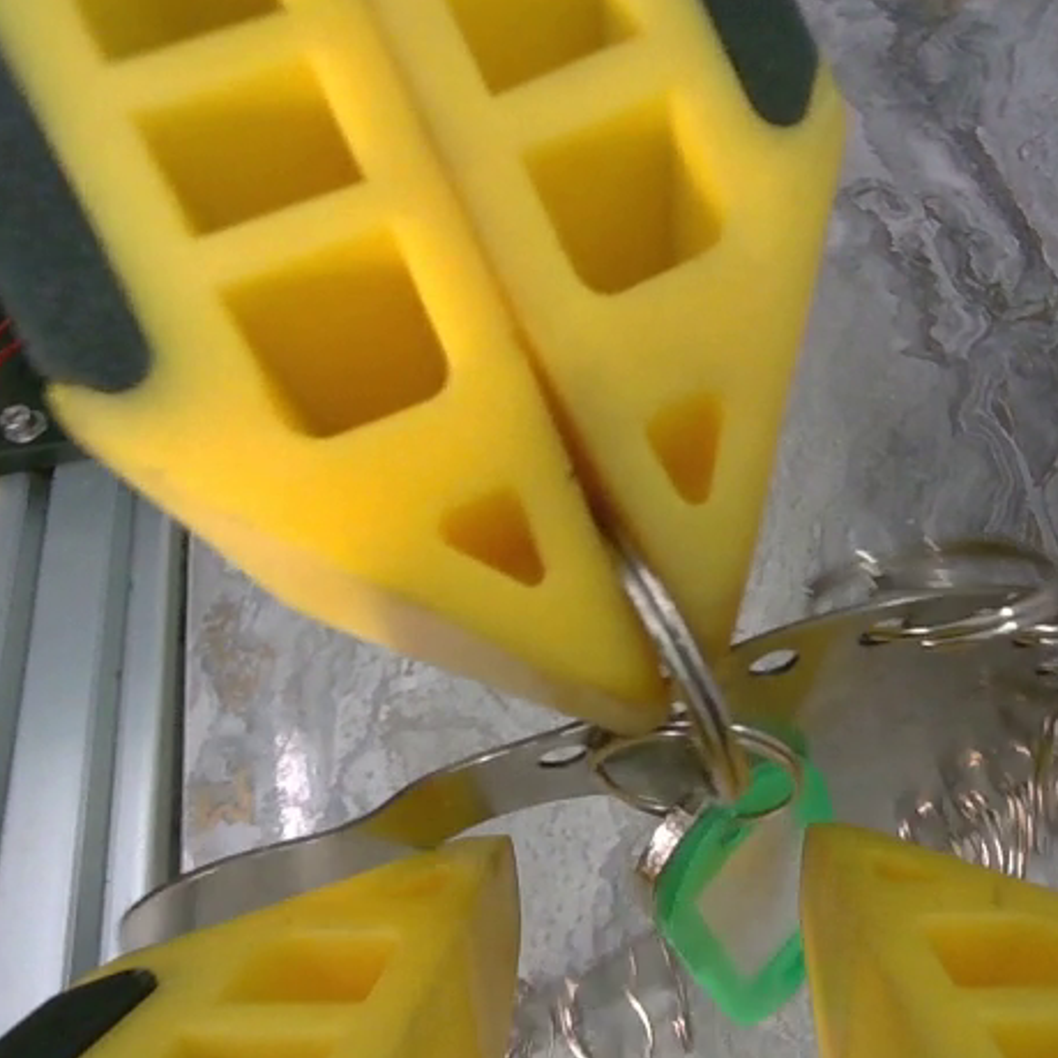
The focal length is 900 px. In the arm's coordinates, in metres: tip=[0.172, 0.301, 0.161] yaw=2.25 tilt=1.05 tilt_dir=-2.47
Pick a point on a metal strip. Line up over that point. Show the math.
Metal strip: pixel (44, 930)
Going straight down, the gripper lands at: (661, 874)
Offset right in the image: about -0.157 m
Offset up in the image: about 0.025 m, after correcting for the viewing angle (in raw pixels, the point is below the landing spot)
Image right, in the arm's axes = (cos(yaw), sin(yaw)) = (cos(2.25), sin(2.25)) = (-0.628, 0.778)
Image up, in the arm's axes = (-sin(yaw), cos(yaw)) = (-0.778, -0.628)
Move = offset right * image right + offset up * image up = -0.157 * (-0.628, 0.778) + 0.025 * (-0.778, -0.628) = (0.079, -0.138) m
Target = tip + move = (0.172, 0.301) + (0.079, -0.138) = (0.251, 0.163) m
Distance to move = sqrt(0.079^2 + (-0.138)^2) = 0.159 m
Already lined up (within 0.02 m)? 0.159 >= 0.02, so no
